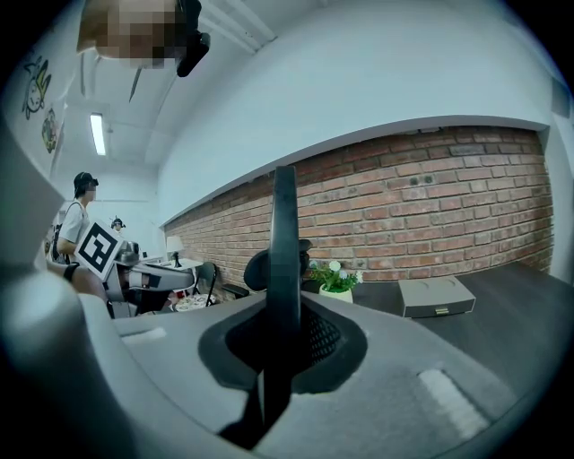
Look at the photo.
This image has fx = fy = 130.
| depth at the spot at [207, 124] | 106.7 centimetres. |
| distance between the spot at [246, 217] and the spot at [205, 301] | 95.8 centimetres. |
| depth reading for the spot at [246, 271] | 37.4 centimetres. |
